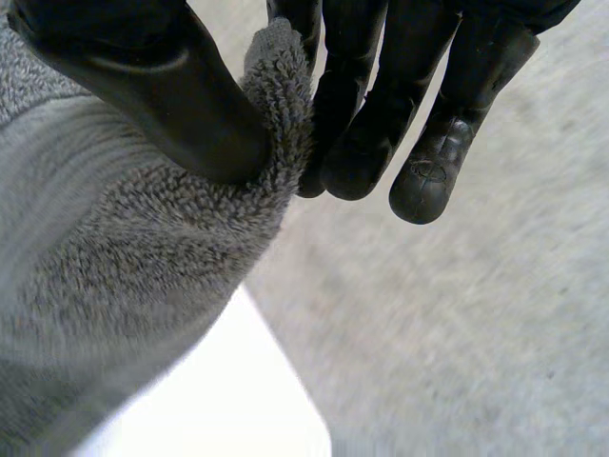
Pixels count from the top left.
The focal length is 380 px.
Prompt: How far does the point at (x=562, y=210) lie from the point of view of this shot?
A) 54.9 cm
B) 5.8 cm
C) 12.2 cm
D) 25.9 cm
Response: A)

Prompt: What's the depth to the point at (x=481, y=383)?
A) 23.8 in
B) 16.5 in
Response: A)

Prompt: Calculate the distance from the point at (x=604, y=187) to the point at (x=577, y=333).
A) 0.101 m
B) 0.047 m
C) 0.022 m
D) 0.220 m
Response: D)

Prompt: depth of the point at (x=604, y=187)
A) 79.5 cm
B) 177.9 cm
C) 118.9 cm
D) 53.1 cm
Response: D)

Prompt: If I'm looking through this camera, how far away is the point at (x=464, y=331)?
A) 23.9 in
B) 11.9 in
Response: A)

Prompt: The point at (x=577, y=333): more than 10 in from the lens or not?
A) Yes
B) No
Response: A)

